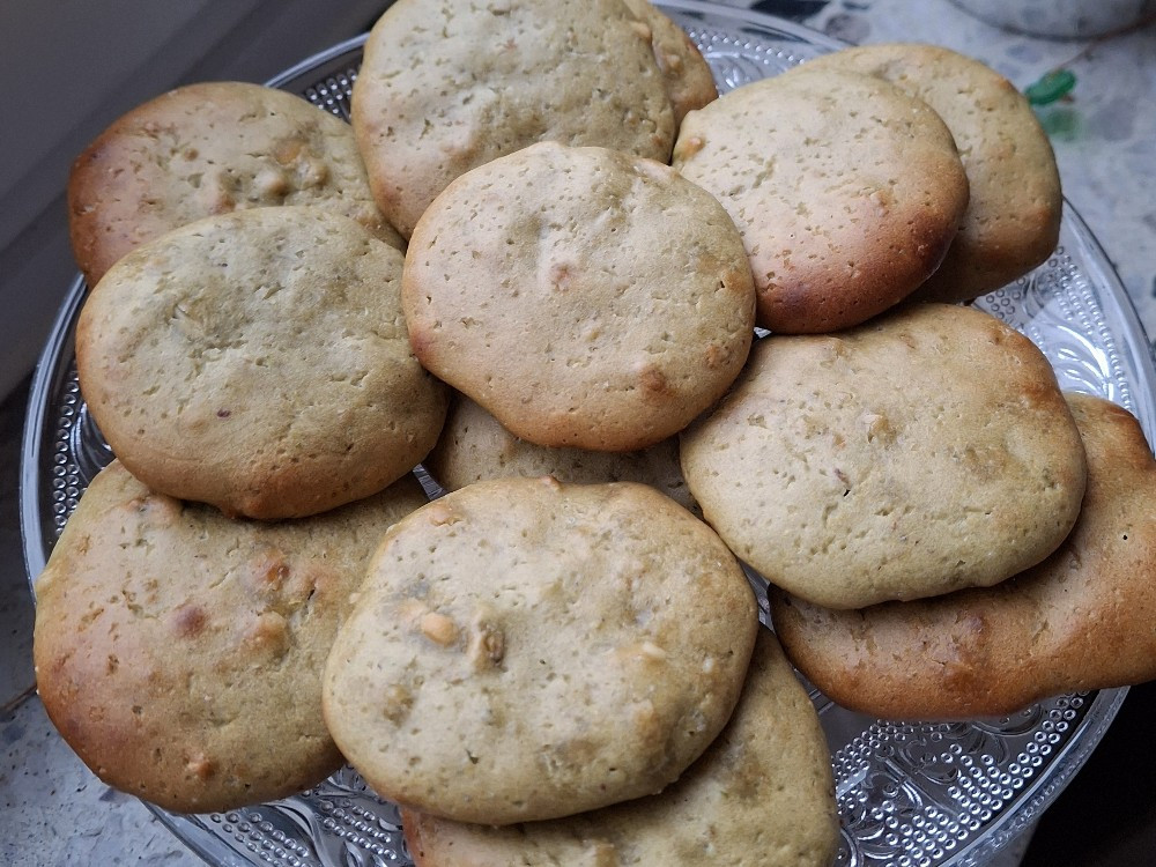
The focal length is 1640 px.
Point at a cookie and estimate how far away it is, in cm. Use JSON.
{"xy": [538, 651], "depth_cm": 30.8}
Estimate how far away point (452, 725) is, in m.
0.302
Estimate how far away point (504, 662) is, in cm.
30.6
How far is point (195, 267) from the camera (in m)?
0.335
